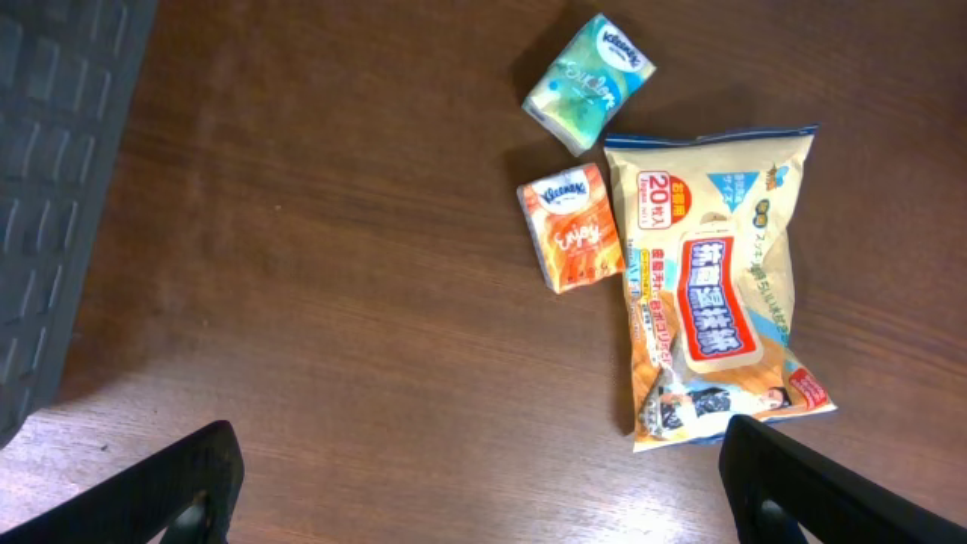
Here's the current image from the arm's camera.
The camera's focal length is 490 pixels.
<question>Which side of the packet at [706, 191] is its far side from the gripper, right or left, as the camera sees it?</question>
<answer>right</answer>
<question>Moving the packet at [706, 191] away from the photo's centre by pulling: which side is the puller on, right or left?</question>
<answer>right</answer>
